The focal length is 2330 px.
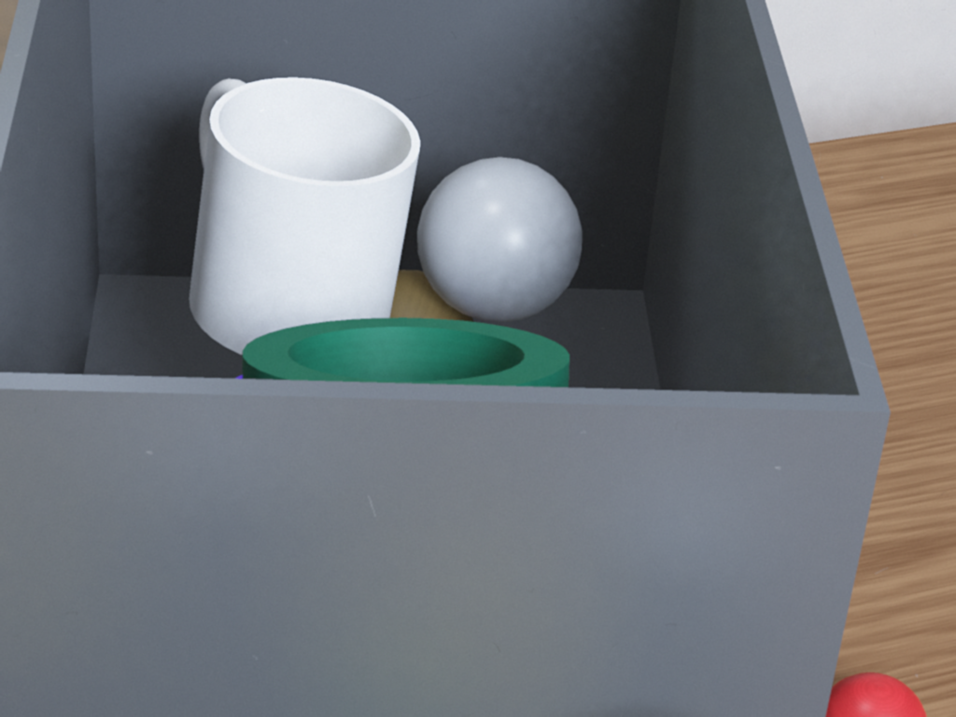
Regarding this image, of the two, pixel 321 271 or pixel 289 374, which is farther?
pixel 321 271

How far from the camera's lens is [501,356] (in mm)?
771

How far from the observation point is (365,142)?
91.4cm

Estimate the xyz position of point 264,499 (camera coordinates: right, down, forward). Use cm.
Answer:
(-5.9, 3.9, 64.4)

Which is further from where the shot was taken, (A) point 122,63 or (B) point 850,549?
(A) point 122,63

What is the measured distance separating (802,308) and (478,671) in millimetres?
150

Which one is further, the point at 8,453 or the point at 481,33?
the point at 481,33

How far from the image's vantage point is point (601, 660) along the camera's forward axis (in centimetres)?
68.6

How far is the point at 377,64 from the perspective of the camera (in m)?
0.988

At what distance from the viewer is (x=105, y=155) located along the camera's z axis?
3.308ft

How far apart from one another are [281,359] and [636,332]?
32.8cm

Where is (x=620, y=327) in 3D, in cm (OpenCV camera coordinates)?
(6.3, -1.4, 103.8)

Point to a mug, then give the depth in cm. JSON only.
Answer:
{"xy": [294, 224], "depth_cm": 85.3}

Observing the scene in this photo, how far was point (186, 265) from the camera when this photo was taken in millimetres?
1044

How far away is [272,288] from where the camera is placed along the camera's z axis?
0.871 meters

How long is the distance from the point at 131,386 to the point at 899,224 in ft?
1.939

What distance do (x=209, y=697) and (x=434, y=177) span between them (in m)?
0.384

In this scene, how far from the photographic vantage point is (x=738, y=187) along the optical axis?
32.70 inches
